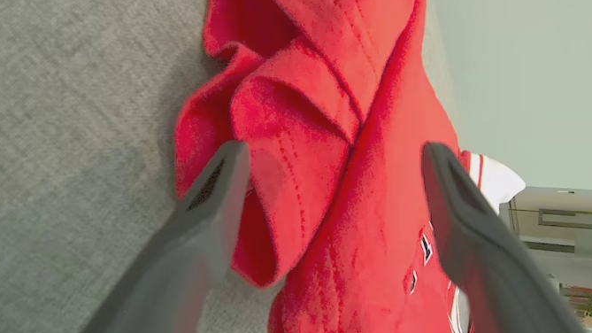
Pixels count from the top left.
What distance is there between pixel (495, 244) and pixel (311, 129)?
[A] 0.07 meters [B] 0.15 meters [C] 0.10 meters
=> [A] 0.07 meters
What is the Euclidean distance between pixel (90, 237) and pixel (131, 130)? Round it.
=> 0.03 meters
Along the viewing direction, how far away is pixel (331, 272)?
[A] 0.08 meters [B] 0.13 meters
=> [B] 0.13 meters
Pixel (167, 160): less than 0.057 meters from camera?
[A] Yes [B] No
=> [B] No
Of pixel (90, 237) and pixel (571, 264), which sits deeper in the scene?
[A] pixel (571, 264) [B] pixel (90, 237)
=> [A] pixel (571, 264)
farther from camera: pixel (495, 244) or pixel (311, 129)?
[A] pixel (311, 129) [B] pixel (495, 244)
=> [A] pixel (311, 129)
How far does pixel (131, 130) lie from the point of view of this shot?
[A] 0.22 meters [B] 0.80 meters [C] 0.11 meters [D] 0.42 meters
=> [C] 0.11 meters
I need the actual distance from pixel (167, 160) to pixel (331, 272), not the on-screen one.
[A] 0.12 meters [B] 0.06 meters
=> [B] 0.06 meters
